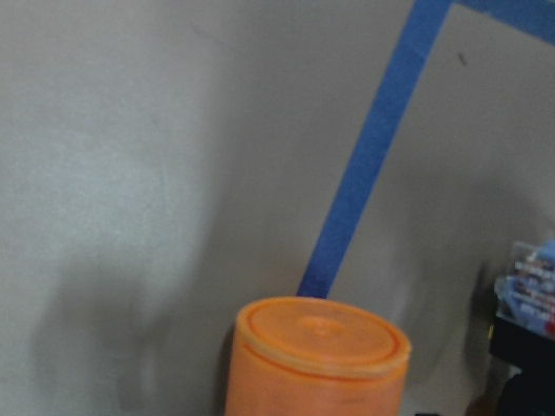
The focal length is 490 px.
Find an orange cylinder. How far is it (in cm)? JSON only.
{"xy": [318, 374], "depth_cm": 11.6}
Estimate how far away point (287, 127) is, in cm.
13.9
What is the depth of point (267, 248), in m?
0.148
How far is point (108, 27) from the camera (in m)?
0.127
